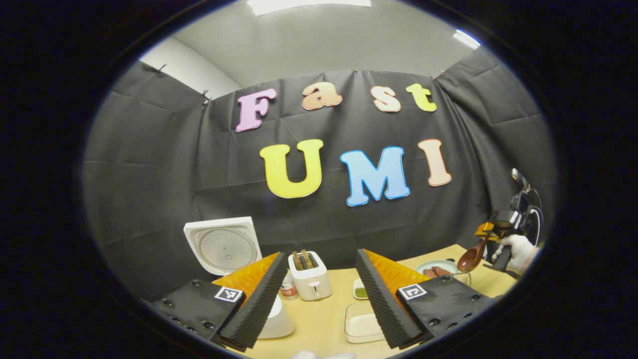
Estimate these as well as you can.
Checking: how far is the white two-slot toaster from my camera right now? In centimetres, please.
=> The range from the camera to the white two-slot toaster is 49.8 cm.
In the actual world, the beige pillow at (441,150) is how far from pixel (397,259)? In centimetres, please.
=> This image doesn't seem to have a beige pillow in it.
